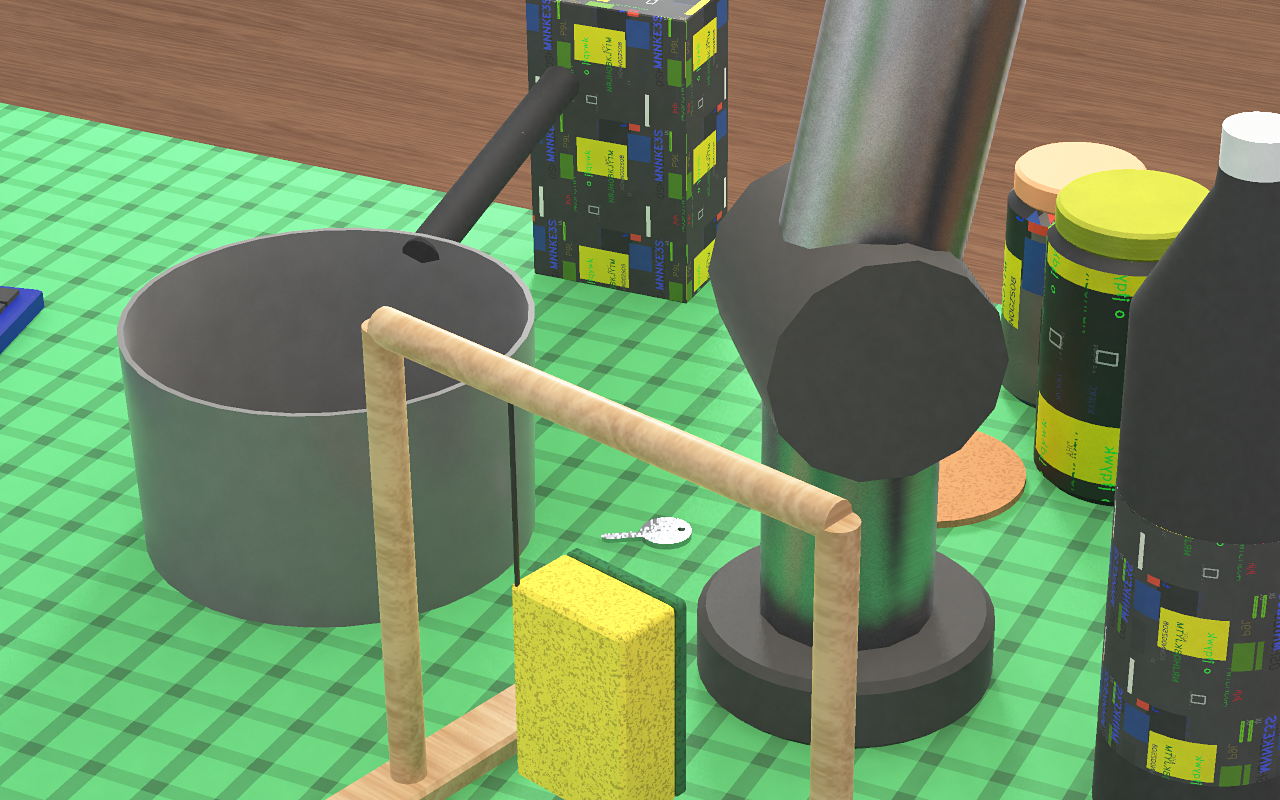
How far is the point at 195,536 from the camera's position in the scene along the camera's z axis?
1354 mm

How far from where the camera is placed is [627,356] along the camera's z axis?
1.59 meters

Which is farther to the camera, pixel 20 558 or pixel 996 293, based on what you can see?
pixel 996 293

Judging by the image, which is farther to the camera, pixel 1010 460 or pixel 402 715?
pixel 1010 460

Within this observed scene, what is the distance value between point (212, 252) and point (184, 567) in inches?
6.80

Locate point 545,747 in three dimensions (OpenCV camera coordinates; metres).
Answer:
(-0.038, 0.139, 1.155)

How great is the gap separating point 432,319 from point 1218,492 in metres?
0.50

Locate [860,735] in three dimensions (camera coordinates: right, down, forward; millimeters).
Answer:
(96, 146, 1257)

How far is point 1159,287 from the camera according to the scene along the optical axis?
110.4 centimetres

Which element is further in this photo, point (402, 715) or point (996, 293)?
point (996, 293)

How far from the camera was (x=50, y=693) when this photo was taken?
1.31m

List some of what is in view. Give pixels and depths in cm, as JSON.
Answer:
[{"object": "pot", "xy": [298, 348], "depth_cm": 149.6}]

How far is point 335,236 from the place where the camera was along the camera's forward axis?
147.2 centimetres

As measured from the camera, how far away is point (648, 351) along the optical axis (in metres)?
1.60

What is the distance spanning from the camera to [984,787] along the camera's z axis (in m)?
1.24

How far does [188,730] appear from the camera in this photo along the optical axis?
50.50 inches

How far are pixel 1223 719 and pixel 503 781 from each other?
309 mm

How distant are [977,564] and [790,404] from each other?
25.0 cm
